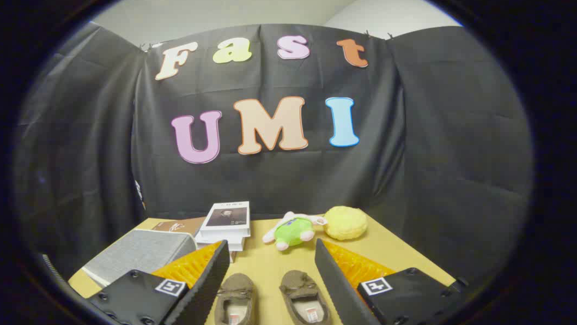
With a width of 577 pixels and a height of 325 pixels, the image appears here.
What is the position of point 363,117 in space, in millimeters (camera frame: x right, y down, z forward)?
(442, -309, 965)

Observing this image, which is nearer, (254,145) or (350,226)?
(350,226)

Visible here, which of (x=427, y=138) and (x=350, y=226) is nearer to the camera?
(x=350, y=226)

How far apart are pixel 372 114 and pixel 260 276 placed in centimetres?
105.6

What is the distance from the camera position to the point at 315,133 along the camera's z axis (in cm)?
96.9

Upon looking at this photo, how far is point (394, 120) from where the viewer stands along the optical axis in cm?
95.3

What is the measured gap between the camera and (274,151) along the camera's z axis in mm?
953

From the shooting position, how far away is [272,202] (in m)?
0.97

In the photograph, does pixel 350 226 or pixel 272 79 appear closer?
pixel 350 226

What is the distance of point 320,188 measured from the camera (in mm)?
979

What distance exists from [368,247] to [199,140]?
0.98 m

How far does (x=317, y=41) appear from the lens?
0.92 meters

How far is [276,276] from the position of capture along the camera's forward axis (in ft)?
1.28

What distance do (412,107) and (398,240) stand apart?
2.912 ft

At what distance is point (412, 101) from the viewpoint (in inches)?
33.83

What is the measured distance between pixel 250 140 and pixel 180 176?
1.561 feet

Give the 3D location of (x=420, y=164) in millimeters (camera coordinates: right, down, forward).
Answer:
(781, -4, 848)

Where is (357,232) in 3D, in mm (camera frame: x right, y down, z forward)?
(241, 267, 537)

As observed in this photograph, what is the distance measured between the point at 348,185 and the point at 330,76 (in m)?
0.75

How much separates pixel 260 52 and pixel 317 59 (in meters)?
0.36

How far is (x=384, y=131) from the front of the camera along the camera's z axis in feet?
3.06
